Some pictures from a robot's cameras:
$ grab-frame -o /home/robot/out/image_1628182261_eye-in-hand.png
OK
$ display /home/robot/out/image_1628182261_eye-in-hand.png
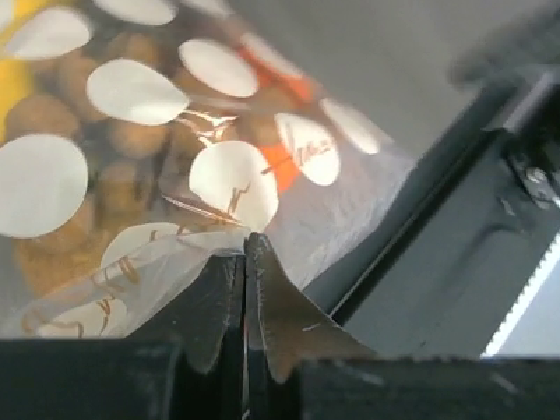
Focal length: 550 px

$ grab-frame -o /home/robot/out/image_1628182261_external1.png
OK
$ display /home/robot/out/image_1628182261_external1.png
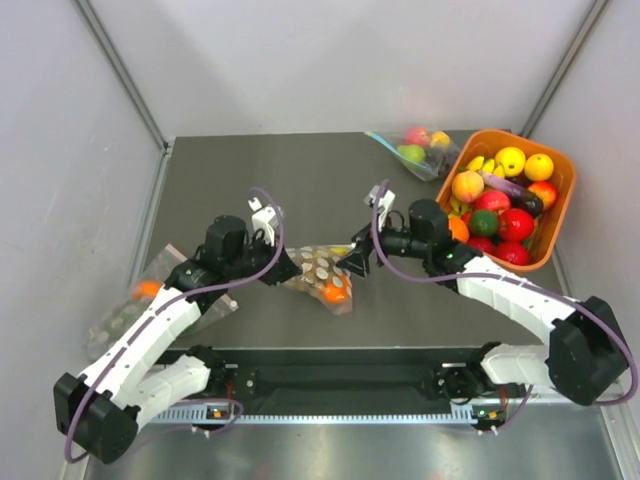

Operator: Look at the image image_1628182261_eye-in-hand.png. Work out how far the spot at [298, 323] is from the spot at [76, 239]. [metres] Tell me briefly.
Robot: Straight line: 0.092 meters.
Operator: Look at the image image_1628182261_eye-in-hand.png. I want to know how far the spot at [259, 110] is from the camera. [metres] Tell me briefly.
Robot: The camera is 0.176 meters from the spot at [259, 110].
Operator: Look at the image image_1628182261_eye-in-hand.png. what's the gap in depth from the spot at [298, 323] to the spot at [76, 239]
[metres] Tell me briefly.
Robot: 0.068 meters more distance.
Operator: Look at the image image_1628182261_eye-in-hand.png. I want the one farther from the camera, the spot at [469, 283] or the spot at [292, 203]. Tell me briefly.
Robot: The spot at [469, 283] is further away.
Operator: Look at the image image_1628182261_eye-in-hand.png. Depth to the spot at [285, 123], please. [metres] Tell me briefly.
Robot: Close to 0.178 meters.
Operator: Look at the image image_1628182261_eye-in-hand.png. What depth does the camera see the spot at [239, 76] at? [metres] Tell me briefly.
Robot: Roughly 0.184 meters.
